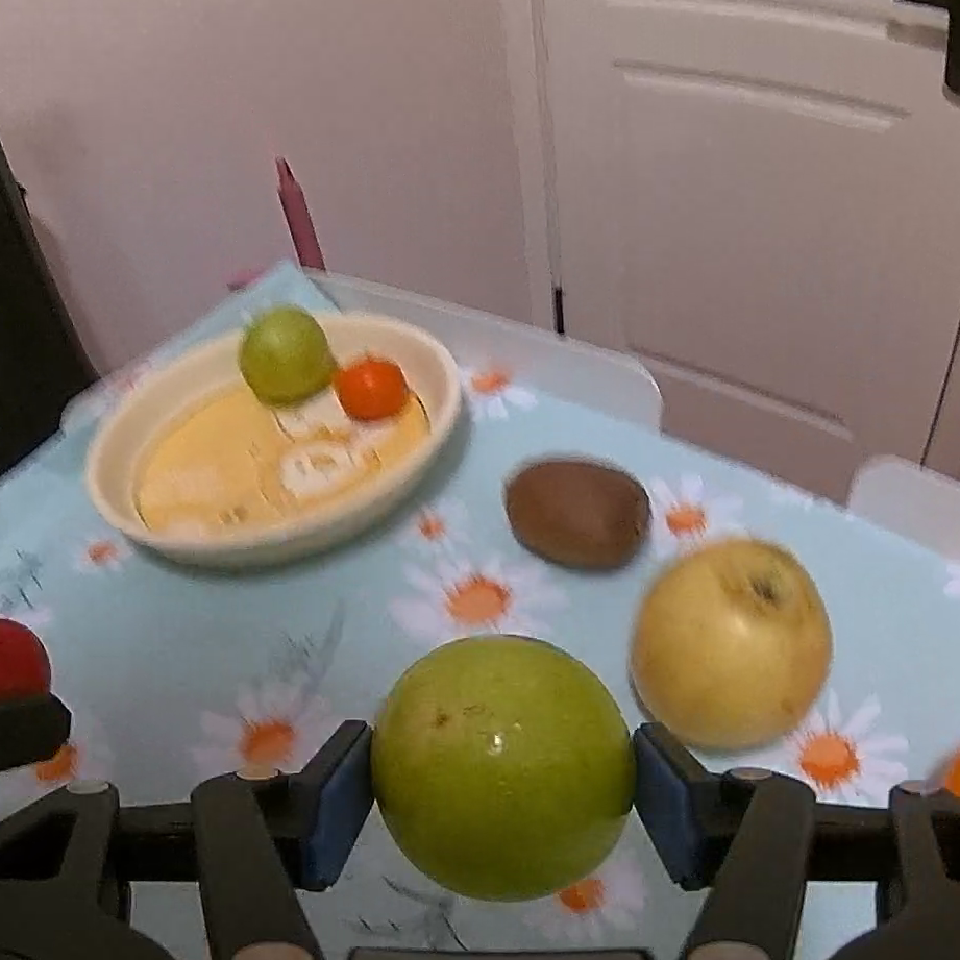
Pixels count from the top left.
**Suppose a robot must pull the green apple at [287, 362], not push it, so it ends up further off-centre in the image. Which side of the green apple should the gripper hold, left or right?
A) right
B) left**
B)

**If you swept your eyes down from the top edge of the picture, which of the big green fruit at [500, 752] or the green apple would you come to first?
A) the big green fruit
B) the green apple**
B)

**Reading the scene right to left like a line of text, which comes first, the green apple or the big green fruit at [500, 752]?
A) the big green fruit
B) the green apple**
A)

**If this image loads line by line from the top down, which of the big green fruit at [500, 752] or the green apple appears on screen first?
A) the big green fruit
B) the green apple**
B)

